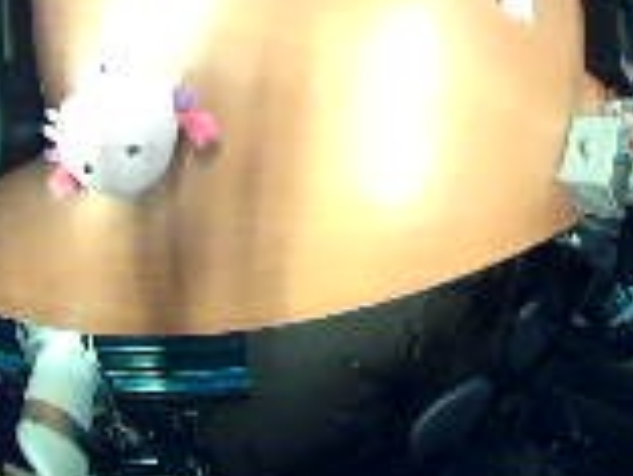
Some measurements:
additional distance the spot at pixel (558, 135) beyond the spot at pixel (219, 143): 30.2cm.
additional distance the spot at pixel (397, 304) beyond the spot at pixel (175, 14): 142.1cm.
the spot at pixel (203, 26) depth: 29.1cm.
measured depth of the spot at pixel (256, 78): 33.5cm.
